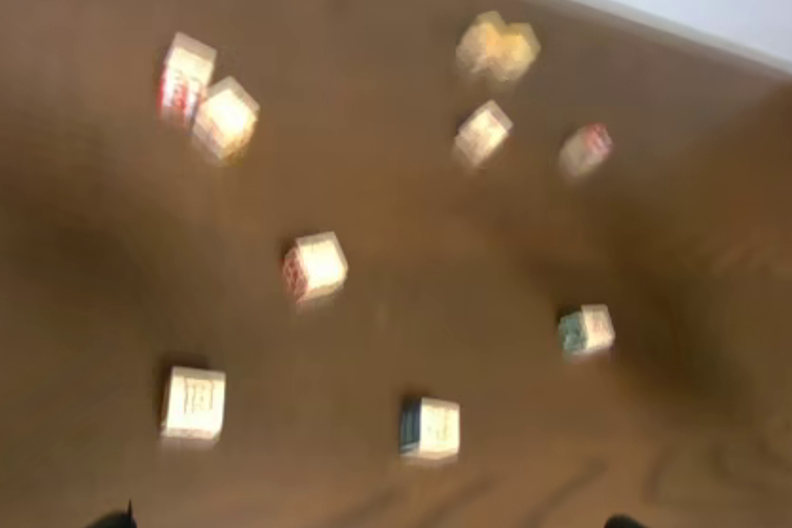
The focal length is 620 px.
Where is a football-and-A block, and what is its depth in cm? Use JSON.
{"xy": [430, 433], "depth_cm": 41.6}
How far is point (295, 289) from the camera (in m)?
0.44
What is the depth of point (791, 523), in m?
0.58
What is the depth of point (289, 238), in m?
0.46
